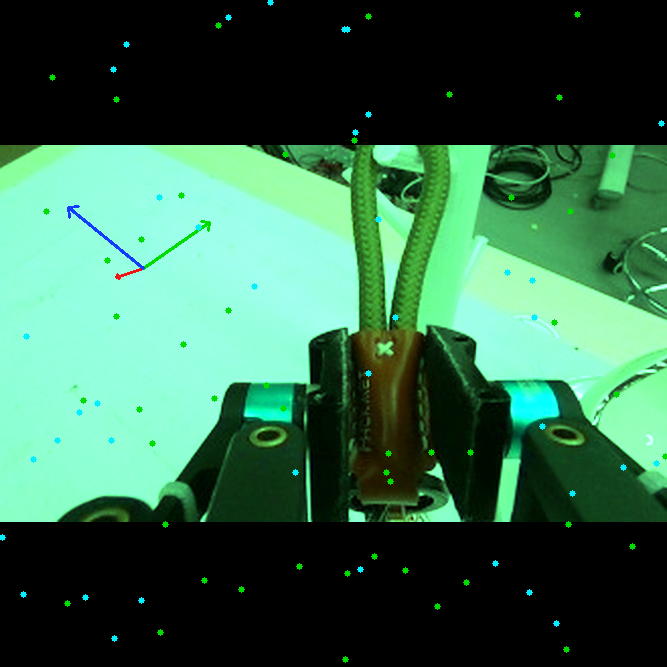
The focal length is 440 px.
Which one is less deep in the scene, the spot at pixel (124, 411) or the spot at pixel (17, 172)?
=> the spot at pixel (124, 411)
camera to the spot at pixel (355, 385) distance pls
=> ~10.0 centimetres
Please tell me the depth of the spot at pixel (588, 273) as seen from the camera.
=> ~118.8 centimetres
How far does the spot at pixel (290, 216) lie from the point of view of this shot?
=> ~43.9 centimetres
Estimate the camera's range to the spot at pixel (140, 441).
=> ~30.8 centimetres
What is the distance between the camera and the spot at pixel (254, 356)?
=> ~34.3 centimetres
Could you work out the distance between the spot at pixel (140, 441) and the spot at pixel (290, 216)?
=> ~24.9 centimetres
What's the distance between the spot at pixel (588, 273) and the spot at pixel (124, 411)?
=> ~123.3 centimetres
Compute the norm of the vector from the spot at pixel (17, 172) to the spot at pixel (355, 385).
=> ~64.0 centimetres
